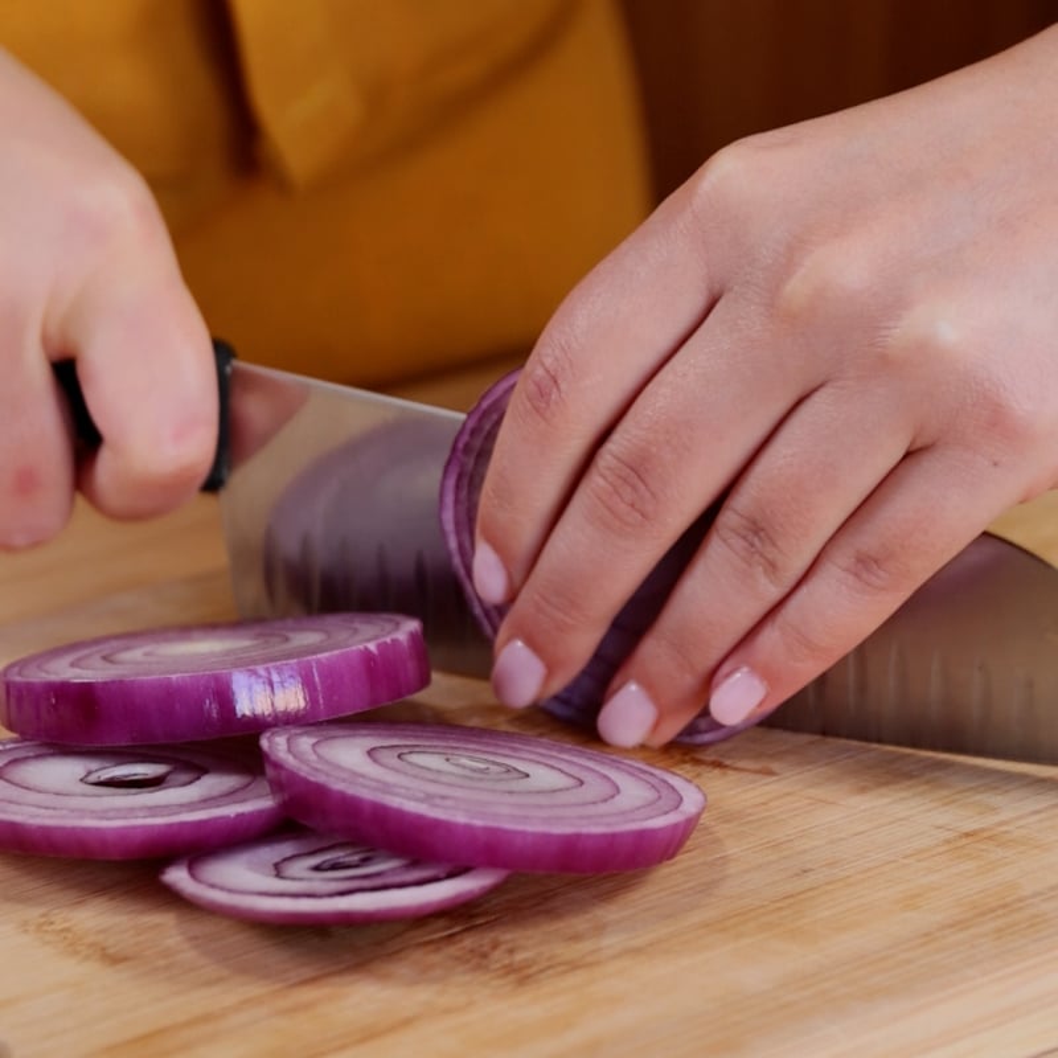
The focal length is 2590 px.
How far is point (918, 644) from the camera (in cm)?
49.0
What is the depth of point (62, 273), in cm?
50.8
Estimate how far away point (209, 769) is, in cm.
47.2
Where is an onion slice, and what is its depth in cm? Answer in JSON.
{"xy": [479, 795], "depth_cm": 43.6}
